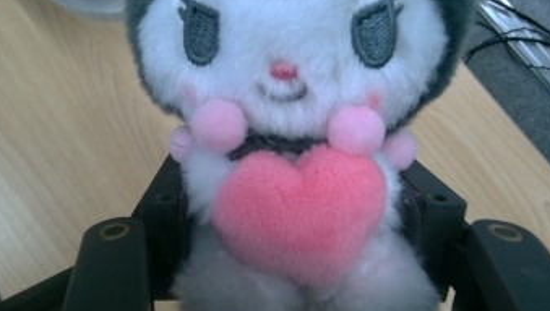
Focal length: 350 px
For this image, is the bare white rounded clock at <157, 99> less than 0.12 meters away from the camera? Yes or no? I don't see a bare white rounded clock.
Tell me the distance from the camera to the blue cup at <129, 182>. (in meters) There isn't a blue cup in this view.
How far away from the viewer does the point at <187, 261> sit, in meters? 0.076 meters.
